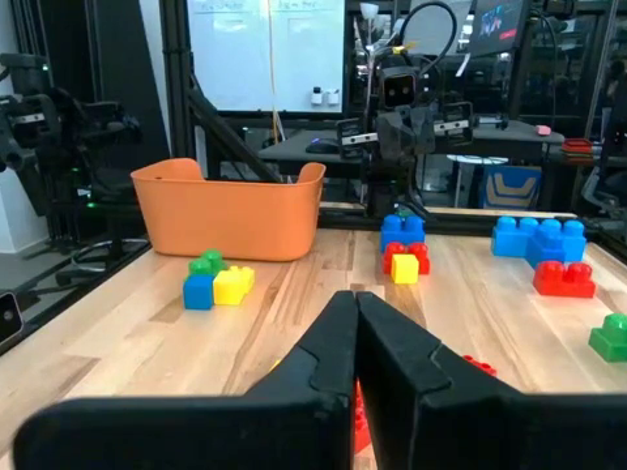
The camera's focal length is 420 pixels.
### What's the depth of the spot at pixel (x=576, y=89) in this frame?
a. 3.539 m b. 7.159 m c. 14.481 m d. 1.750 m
a

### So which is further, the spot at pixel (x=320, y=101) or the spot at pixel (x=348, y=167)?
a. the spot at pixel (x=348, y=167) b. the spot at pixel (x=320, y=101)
b

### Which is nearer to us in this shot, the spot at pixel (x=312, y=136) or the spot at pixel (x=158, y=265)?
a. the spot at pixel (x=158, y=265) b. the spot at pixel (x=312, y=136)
a

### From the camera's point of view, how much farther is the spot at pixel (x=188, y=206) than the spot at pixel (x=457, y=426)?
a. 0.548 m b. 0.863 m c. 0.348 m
a

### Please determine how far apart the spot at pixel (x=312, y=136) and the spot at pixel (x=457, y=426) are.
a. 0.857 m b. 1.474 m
b

